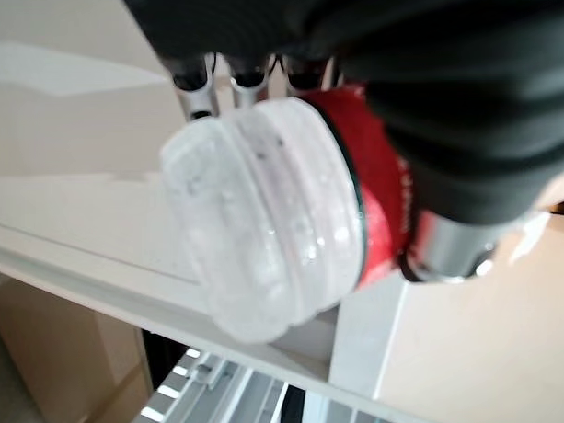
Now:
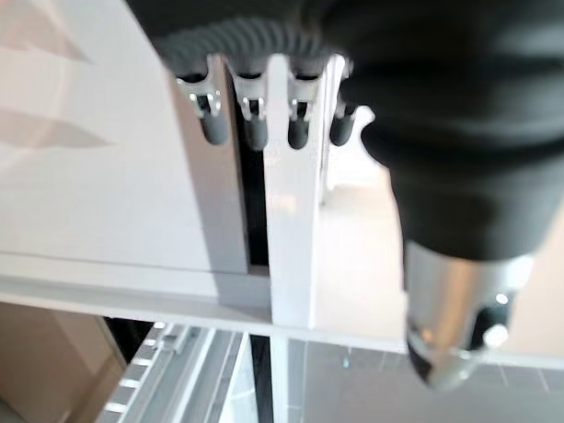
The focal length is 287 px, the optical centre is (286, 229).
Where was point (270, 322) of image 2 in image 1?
[325, 380]
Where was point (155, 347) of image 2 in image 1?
[186, 376]
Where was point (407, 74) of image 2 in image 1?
on the gripper
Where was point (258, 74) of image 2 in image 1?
on the gripper
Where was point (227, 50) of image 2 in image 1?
on the gripper
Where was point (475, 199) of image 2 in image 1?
on the gripper
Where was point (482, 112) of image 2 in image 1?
on the gripper
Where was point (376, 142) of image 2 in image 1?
on the gripper
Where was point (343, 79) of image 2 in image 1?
on the gripper
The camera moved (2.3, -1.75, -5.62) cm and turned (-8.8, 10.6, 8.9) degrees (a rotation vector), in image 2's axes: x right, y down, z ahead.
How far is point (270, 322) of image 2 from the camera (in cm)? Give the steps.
Same point in image 1: (325, 380)
Lens distortion: small
Without the rotation = (325, 380) rotated by (8.8, -10.6, -8.9) degrees = (289, 323)
Parallax in x = 289 - 270 = 19 px
Pixels from centre = 289 - 286 = 3 px
Depth = (focal length * move right - pixels from centre * move ahead) / parallax = (287 * 2.3 - 3 * (-5.62)) / 19 = (660.1 - (-16.86)) / 19 = 676.96 / 19 = 35.6 cm
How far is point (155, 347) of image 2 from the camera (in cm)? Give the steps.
Same point in image 1: (186, 376)
Lens distortion: small
Without the rotation = (186, 376) rotated by (8.8, -10.6, -8.9) degrees = (153, 350)
Parallax in y = 350 - 347 = 3 px, too small to triangulate
Estimated depth ≈ 41.8 cm
